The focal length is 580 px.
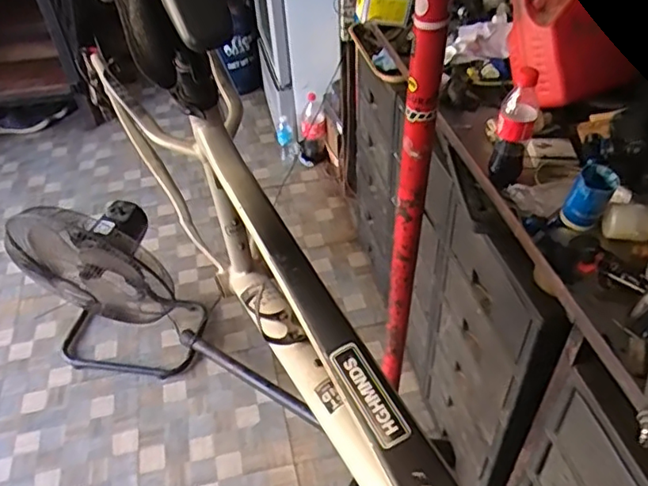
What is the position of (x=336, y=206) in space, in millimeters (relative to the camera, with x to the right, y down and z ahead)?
(46, -135, 2183)

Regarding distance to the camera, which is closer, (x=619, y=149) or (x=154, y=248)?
(x=619, y=149)

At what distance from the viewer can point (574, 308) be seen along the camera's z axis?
0.752 meters

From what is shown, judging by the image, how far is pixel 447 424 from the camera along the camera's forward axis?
140.0cm

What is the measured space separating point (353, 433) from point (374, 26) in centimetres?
105.9

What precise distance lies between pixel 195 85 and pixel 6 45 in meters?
2.037

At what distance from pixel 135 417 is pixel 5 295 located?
2.187ft

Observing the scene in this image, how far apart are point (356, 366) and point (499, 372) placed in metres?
0.707

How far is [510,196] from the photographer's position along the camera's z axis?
2.930 ft

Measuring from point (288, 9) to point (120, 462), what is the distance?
1.552 meters

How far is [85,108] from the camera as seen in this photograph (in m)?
2.491

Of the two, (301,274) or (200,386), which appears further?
(200,386)

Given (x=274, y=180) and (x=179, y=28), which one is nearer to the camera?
(x=179, y=28)

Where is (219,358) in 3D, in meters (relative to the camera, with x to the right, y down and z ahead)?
(-0.292, 0.323, 1.625)

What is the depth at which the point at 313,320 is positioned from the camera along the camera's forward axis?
49.4 cm

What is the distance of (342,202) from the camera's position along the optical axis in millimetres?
2183

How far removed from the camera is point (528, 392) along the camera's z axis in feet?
3.251

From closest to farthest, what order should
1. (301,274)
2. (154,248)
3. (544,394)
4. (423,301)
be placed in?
(301,274)
(544,394)
(423,301)
(154,248)

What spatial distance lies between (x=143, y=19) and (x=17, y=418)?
4.832ft

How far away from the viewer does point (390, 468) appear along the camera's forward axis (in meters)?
0.409

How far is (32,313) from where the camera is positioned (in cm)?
185.5

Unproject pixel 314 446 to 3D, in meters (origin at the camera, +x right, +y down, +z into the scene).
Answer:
(-0.026, 0.527, 1.515)

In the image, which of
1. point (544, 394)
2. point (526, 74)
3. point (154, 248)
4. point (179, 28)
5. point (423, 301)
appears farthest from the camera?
point (154, 248)
